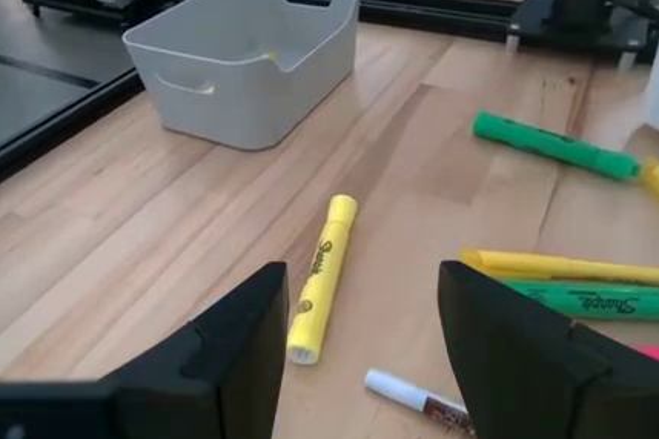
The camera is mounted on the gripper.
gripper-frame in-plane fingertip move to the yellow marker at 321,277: left: 1.1 centimetres, down: 8.1 centimetres
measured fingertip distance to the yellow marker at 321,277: 17.3 centimetres
